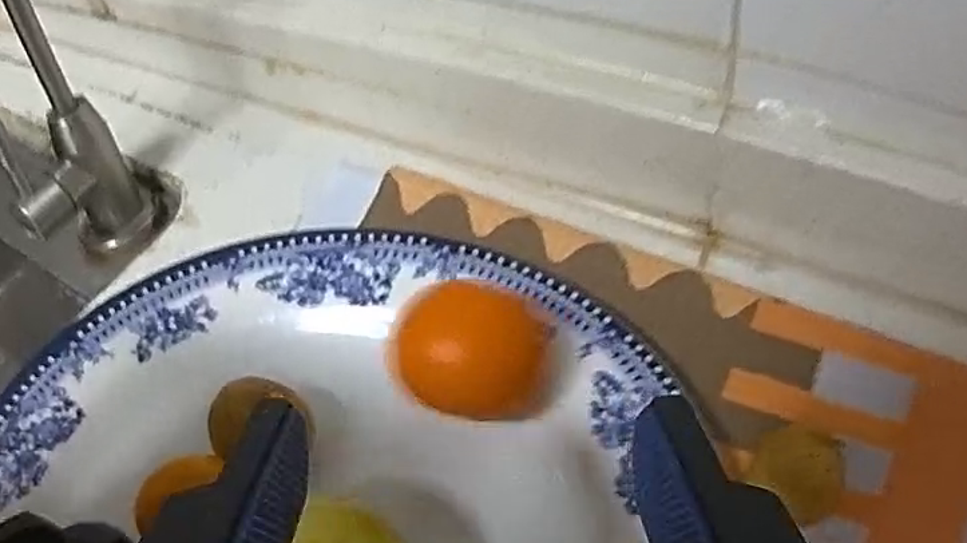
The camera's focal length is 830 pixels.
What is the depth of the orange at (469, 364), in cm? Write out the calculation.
Physical size: about 3.6 cm
Edges: (456, 419), (490, 285)
Size in the image = sqrt((490 - 456)^2 + (419 - 285)^2) = 138 px
Depth = focal length * physical size / size in the image = 830 * 3.6 / 138 = 21.7 cm
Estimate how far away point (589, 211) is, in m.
0.272
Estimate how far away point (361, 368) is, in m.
0.232
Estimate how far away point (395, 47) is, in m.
0.289
